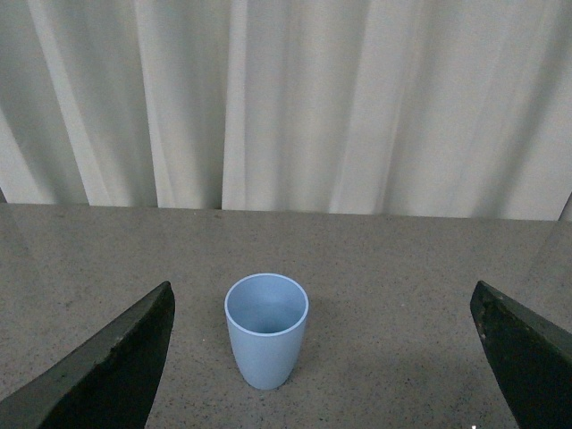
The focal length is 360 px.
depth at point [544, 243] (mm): 607
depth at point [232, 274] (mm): 514
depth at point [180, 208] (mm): 673
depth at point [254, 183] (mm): 636
